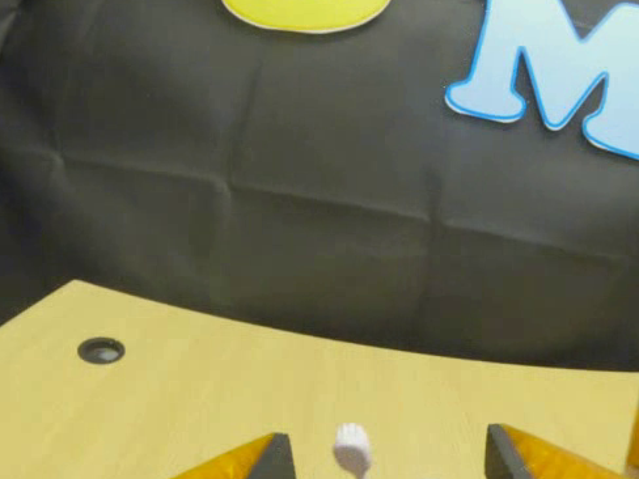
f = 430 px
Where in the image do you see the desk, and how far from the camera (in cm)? (63, 415), 33.3 centimetres
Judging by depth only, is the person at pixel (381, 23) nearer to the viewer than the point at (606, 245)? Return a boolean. no person in view
